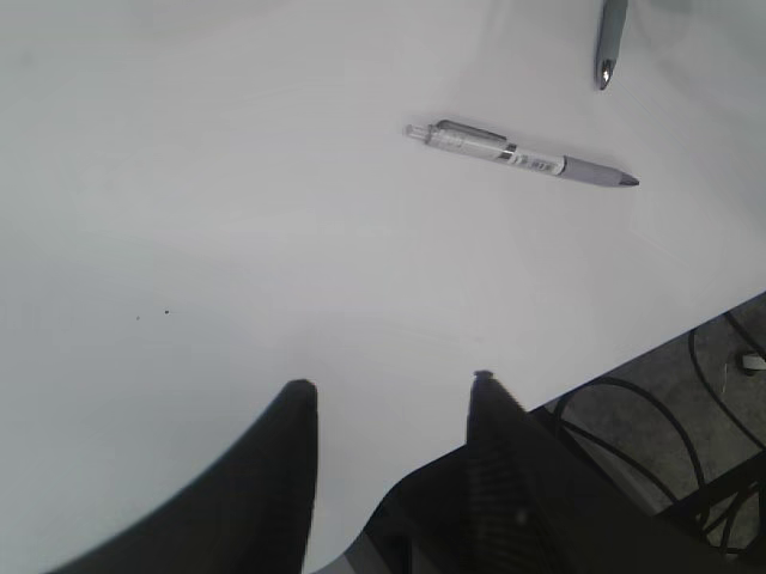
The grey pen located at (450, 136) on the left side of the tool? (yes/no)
no
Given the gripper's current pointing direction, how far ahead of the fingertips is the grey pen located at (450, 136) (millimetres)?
221
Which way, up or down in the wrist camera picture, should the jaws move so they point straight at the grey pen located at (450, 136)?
up
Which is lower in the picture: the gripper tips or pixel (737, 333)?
the gripper tips
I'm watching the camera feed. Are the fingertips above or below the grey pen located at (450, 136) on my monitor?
below
